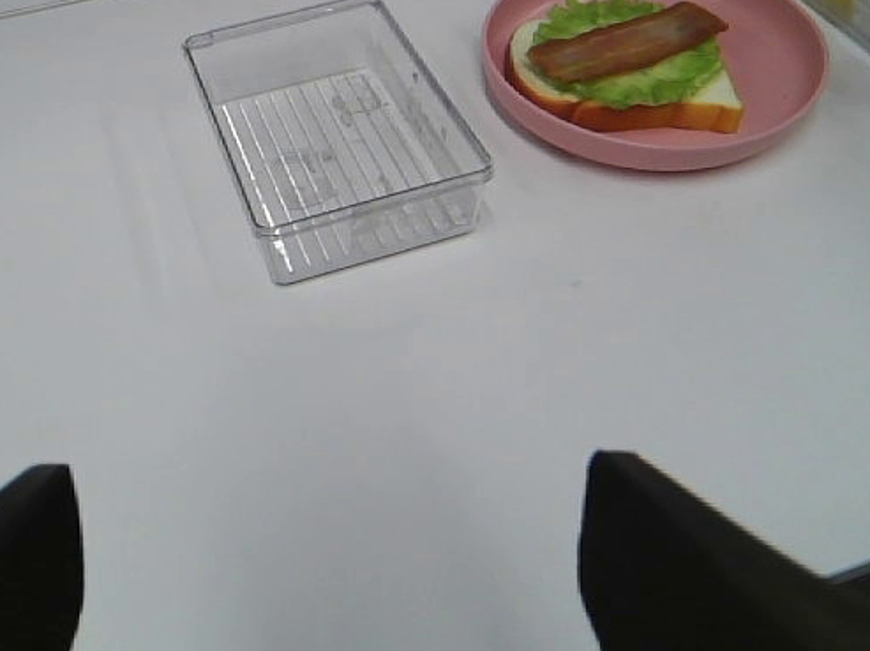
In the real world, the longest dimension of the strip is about 12.3 centimetres.
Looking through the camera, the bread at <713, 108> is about 52.3 centimetres away.
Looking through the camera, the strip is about 54.7 centimetres away.
